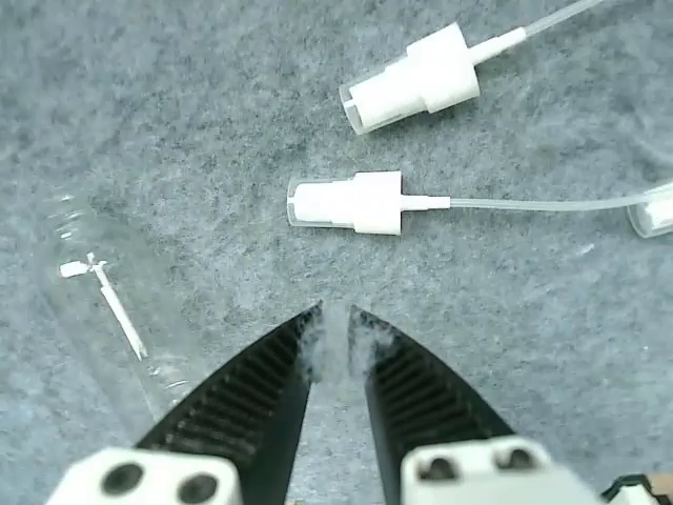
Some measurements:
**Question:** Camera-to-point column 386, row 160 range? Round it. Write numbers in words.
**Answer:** eighteen centimetres

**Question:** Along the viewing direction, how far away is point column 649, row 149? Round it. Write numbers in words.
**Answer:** seventeen centimetres

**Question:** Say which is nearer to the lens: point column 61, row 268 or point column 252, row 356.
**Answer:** point column 252, row 356

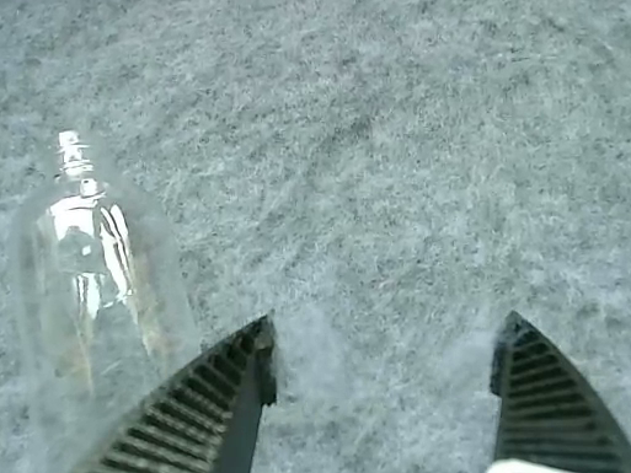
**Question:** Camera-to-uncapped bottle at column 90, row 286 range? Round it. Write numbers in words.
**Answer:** seventeen centimetres

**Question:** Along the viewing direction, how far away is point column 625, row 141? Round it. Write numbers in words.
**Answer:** eighteen centimetres

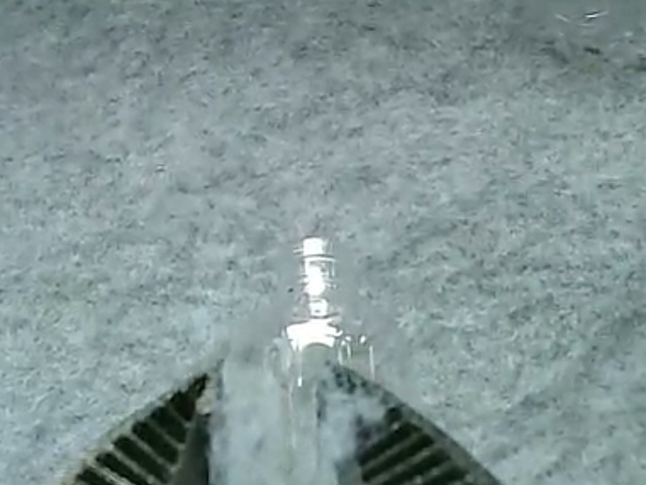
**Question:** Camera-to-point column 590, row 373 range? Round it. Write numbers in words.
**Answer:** nineteen centimetres

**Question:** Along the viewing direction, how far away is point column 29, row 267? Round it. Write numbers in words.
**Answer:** twenty-one centimetres

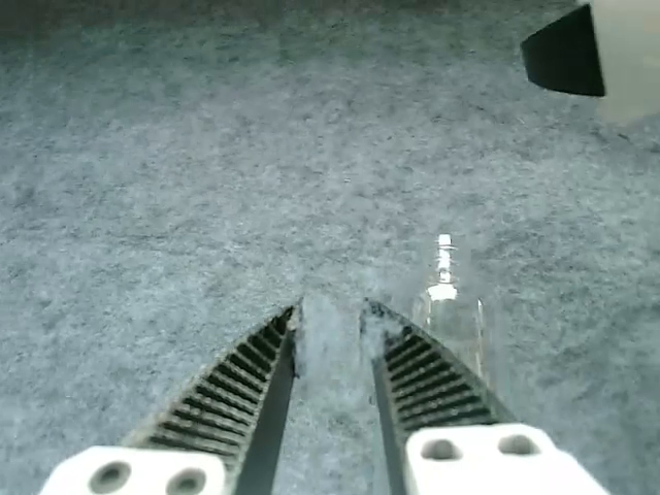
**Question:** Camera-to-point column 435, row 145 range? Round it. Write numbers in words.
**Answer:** twenty-four centimetres

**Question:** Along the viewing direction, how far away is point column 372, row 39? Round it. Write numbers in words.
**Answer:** thirty centimetres

